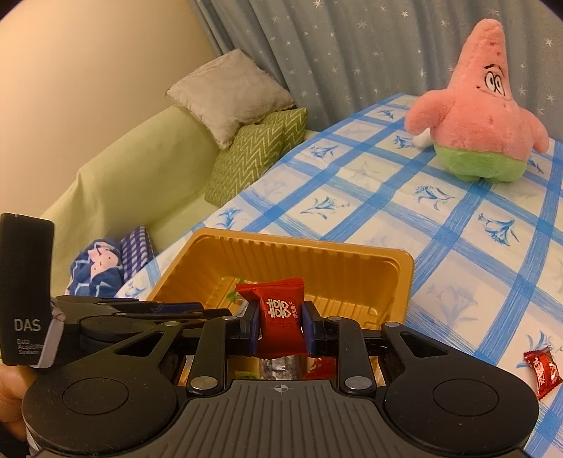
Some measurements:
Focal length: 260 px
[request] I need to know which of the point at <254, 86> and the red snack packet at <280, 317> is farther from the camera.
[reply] The point at <254, 86>.
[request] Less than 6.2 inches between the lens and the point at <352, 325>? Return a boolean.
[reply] True
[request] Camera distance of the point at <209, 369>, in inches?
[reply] About 2.5 inches.
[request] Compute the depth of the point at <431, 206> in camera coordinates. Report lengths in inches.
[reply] About 12.4 inches.
